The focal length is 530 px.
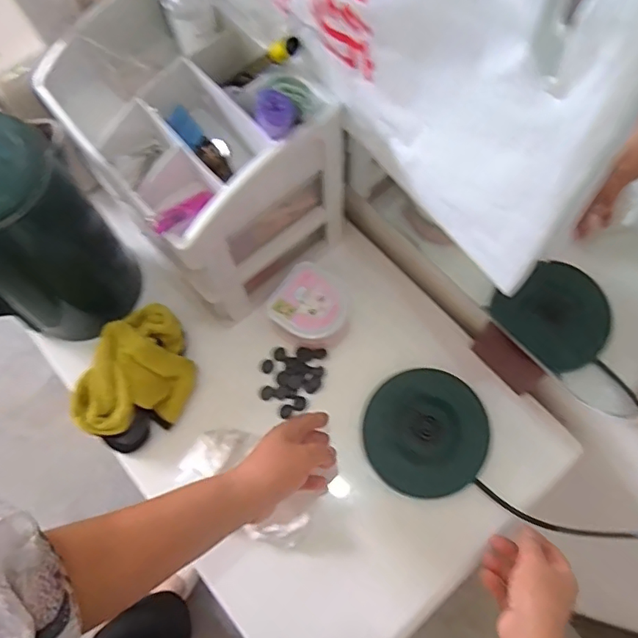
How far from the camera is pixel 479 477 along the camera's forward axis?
572 mm

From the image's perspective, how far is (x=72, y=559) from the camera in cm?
37.0

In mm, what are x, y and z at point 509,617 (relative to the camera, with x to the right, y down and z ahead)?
(166, 258, 455)

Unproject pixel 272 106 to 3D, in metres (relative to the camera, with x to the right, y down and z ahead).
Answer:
(-0.038, -0.174, 0.440)

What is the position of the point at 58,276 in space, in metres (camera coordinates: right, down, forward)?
(-0.323, -0.053, 0.672)

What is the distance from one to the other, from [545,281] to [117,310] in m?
0.531

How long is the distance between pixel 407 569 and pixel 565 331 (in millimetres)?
326

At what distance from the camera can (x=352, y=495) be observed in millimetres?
581

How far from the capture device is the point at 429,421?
585mm

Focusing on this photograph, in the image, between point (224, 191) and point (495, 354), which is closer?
point (224, 191)

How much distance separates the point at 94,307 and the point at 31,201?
23.8 centimetres

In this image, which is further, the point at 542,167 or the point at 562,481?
the point at 562,481

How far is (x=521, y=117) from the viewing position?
30.7 cm

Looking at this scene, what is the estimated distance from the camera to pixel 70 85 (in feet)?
1.920

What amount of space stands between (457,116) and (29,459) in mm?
1367

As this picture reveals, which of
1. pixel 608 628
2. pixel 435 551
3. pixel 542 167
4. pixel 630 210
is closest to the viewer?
pixel 542 167

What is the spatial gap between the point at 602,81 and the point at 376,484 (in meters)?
0.452

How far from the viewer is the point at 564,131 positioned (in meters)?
0.286

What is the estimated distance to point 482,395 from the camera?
61.2 centimetres

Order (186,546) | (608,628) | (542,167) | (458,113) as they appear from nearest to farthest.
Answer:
(542,167) → (458,113) → (186,546) → (608,628)

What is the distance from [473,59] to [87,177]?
571 mm

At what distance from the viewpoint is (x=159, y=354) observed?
1.954 ft

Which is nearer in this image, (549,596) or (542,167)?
(542,167)
